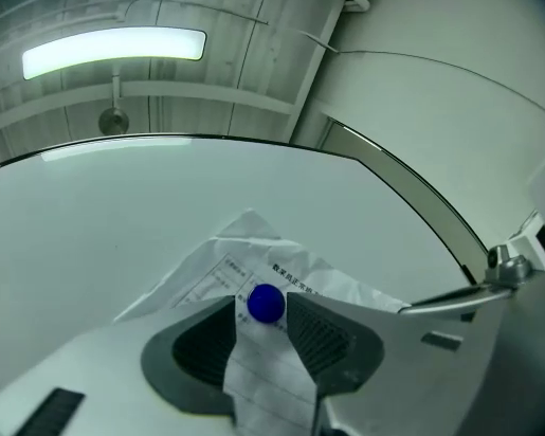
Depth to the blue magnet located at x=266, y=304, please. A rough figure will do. 11cm.
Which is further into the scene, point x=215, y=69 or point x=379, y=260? Point x=215, y=69.
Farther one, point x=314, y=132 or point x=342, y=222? Point x=314, y=132.
